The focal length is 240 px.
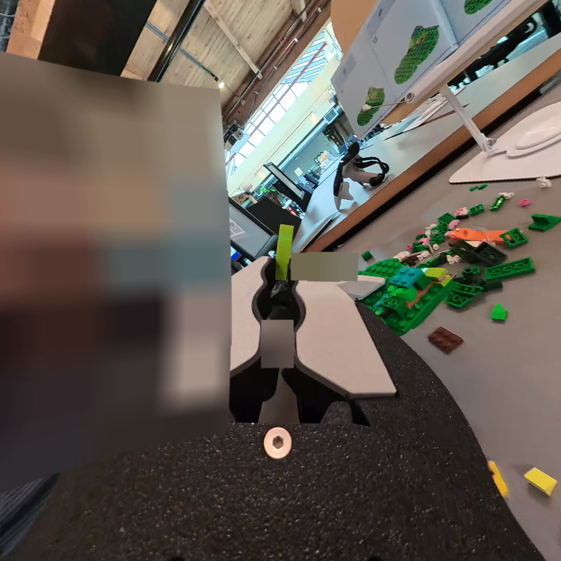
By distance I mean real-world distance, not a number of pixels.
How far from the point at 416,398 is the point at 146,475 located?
6.4cm

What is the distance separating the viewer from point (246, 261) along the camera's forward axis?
1.13 meters

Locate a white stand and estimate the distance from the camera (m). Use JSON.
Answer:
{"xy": [466, 118], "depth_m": 0.369}

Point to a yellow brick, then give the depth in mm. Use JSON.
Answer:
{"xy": [540, 481], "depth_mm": 114}

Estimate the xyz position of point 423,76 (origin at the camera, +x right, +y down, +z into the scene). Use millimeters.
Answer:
(204, -290, 335)

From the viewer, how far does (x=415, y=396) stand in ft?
0.20

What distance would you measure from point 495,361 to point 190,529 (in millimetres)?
214

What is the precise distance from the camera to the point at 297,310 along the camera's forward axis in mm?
94

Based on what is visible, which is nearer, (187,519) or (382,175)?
(187,519)

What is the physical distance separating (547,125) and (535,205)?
0.18 meters

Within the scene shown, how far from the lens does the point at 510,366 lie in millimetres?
160

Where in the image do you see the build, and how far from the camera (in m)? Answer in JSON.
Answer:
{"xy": [403, 291], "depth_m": 0.158}

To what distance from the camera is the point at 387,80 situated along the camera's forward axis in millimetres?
377

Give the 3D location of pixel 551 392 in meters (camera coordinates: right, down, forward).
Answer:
(0.157, 0.065, 0.137)

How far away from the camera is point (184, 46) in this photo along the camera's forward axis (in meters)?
3.37

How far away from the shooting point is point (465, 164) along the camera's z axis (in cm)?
44.8

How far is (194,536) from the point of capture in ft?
0.12

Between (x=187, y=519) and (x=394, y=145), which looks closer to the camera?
(x=187, y=519)

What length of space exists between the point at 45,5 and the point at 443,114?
260.5cm

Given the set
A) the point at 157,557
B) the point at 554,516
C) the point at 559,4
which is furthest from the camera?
the point at 559,4
